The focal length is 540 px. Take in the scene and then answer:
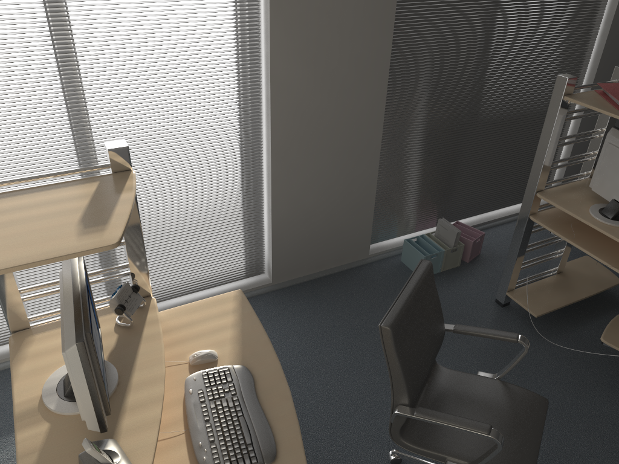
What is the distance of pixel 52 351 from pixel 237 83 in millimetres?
1696

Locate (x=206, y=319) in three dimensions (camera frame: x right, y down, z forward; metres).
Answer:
(-0.46, 0.39, 2.38)

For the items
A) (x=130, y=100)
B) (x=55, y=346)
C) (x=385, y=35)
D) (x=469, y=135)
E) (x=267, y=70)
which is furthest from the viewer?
(x=469, y=135)

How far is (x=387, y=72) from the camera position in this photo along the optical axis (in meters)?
3.31

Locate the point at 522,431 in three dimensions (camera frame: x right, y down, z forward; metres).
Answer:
(0.85, 0.80, 2.15)

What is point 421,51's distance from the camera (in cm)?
343

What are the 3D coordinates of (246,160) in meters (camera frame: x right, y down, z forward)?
(-0.38, -0.43, 3.24)

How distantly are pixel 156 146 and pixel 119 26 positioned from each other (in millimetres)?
641

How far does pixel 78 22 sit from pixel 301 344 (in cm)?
211

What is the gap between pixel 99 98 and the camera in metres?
2.67

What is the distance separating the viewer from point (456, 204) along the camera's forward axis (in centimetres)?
433

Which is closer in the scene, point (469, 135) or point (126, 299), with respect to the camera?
point (126, 299)

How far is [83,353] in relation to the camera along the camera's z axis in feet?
4.79

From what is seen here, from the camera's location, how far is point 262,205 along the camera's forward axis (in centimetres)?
344

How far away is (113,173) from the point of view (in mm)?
1926

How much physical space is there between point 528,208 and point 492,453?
1785 mm

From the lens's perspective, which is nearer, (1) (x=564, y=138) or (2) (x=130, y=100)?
(2) (x=130, y=100)

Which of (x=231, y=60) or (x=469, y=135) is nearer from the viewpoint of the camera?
(x=231, y=60)

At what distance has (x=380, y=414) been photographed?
113 inches

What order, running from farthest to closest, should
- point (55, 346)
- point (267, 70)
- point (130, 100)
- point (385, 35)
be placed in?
point (385, 35) > point (267, 70) > point (130, 100) > point (55, 346)

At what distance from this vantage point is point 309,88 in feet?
10.2

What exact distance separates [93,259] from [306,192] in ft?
4.42

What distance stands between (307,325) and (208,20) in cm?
189
